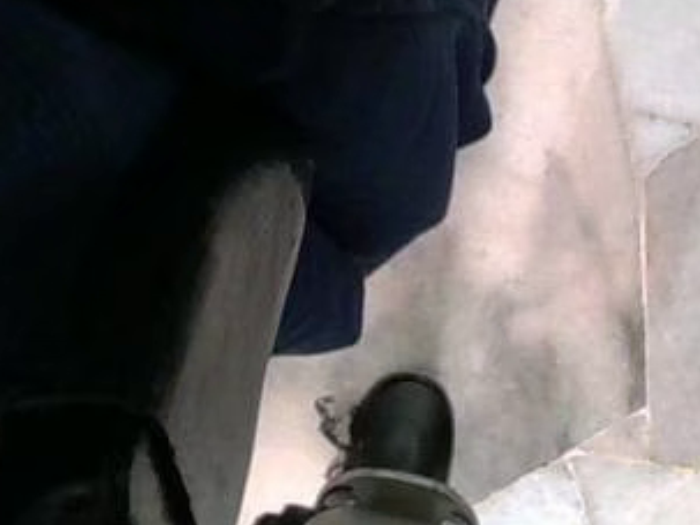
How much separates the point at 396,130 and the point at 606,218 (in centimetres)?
54.5

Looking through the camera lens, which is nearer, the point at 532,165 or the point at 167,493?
the point at 167,493

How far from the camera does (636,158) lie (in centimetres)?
62.7

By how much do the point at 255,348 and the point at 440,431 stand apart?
1.822ft

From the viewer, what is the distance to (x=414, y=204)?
5.62 inches

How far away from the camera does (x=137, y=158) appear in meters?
0.080

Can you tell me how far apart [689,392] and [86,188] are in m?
0.619

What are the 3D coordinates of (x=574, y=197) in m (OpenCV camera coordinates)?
(0.154, -0.045, 0.631)

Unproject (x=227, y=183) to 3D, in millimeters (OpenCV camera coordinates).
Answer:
(-10, -7, 80)

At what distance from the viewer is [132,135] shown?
0.259 feet

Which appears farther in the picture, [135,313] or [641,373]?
[641,373]

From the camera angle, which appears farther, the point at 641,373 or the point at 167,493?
the point at 641,373

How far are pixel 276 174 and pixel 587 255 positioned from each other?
0.567 m

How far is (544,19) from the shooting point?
24.61 inches

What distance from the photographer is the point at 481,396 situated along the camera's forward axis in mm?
643

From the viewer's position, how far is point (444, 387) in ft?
2.112

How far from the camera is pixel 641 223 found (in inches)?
24.79

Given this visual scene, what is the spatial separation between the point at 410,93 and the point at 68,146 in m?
0.047

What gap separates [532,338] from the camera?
0.638 meters

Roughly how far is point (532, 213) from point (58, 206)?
0.579 m

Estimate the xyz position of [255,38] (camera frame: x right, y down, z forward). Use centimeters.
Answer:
(-0.9, -2.0, 8.4)
